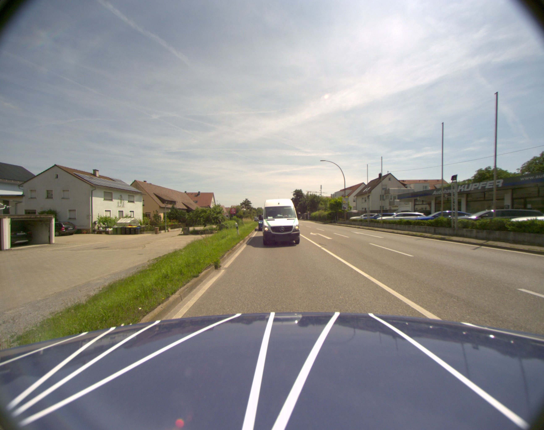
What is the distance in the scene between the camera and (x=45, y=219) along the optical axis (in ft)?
52.1

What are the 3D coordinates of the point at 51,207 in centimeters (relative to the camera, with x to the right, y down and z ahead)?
(-3002, -135, 2588)

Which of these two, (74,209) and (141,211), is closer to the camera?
(74,209)

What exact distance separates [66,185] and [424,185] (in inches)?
3622

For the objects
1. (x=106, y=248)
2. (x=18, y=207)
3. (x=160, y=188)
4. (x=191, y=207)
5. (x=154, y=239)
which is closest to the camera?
(x=106, y=248)

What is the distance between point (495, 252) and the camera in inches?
291

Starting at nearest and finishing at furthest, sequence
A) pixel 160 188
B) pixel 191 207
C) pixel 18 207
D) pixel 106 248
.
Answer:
pixel 106 248 → pixel 18 207 → pixel 160 188 → pixel 191 207

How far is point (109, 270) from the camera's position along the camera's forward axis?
8.08 metres

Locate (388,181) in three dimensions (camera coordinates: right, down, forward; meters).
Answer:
(29.17, -8.93, 48.24)

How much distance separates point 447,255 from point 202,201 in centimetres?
7819

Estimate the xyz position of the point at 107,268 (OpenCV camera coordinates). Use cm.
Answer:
(-721, 224, 832)

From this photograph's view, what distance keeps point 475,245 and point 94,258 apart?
1893cm

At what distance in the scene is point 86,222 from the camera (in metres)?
26.0

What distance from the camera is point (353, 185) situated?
76.0 metres

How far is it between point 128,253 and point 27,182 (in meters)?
28.0

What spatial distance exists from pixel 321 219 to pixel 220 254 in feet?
126

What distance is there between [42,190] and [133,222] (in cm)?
1158

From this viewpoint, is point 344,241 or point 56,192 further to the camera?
point 56,192

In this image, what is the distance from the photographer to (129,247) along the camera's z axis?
1513cm

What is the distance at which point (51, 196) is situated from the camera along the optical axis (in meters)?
26.0

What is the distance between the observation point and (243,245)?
10790mm

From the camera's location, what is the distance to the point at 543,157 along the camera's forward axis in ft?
102
